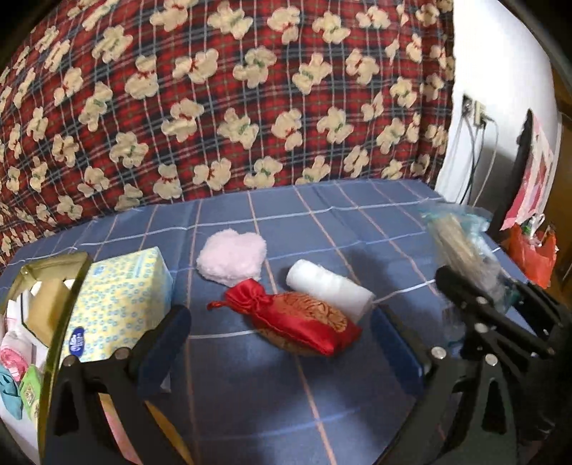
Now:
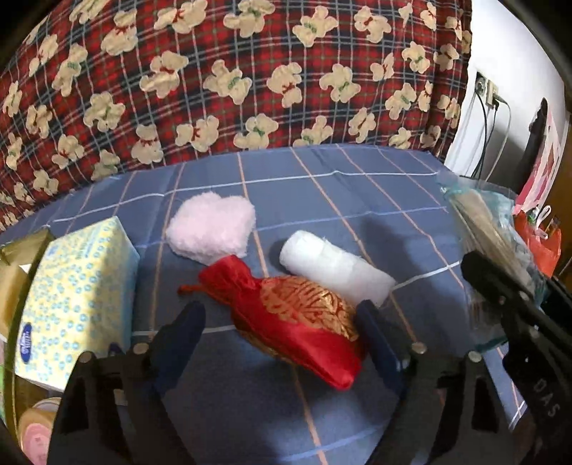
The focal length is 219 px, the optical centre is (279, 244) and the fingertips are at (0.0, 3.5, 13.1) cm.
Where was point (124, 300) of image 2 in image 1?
[164, 310]
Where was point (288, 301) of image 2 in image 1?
[292, 306]
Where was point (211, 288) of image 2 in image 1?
[235, 303]
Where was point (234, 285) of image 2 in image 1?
[253, 300]
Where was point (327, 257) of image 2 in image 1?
[321, 279]
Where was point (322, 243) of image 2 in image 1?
[318, 268]
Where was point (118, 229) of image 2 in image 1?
[159, 257]
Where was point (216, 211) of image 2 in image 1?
[236, 245]
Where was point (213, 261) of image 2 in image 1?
[235, 283]
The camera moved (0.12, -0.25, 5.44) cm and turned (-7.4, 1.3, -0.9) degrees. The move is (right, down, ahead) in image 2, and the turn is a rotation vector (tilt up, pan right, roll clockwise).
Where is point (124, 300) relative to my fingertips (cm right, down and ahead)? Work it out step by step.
Match in image 1: (164, 310)
Lens distortion: too large to triangulate
Depth ≈ 12.5 cm
Right of the camera ≈ -11.2 cm
Down from the camera ≈ 4.0 cm
From the fingertips = (right, down, depth) − fingertips = (-11.2, 4.0, 12.5) − (0.0, 3.5, 13.1) = (-11.2, 0.5, -0.6) cm
Between the fingers? no
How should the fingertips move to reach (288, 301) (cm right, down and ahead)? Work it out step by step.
Match in image 1: (292, 306)
Lens distortion: too large to triangulate
Depth ≈ 10.1 cm
Right of the camera = (x − centre x) × depth / focal length = (288 − 279) × 10.1 / 219 = 0.4 cm
Down from the camera = (y − centre y) × depth / focal length = (301 − 244) × 10.1 / 219 = 2.6 cm
From the fingertips = (right, down, depth) − fingertips = (0.4, 2.6, 10.1) − (0.0, 3.5, 13.1) = (0.4, -0.9, -3.0) cm
Between the fingers? maybe
